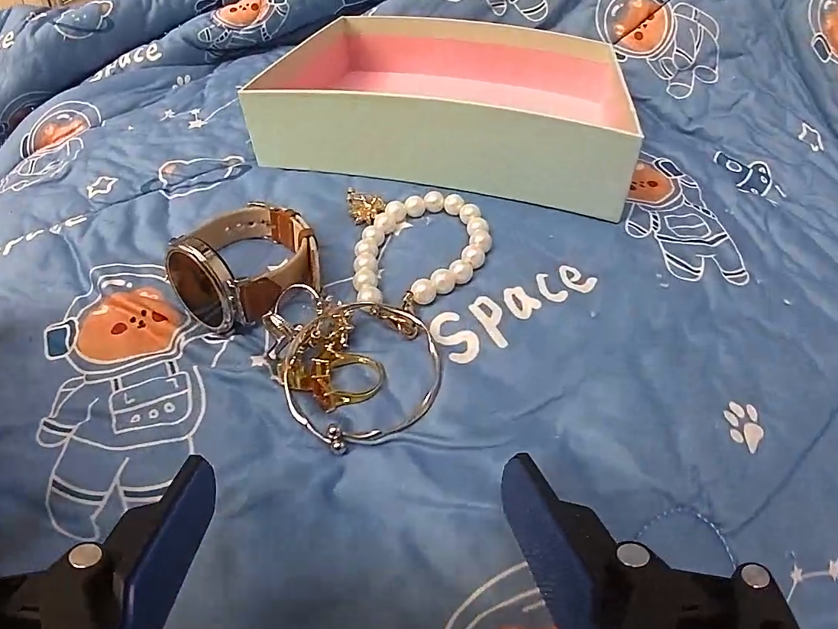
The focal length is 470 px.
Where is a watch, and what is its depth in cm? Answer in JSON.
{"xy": [224, 301], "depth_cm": 16.4}
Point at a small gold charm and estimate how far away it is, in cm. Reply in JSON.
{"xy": [363, 205], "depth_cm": 21.4}
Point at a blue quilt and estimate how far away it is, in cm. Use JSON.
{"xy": [737, 367], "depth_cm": 14.1}
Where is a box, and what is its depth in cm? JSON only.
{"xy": [508, 111], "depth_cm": 17.7}
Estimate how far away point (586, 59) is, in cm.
25.3
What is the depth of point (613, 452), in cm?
13.1
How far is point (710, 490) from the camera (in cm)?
11.8
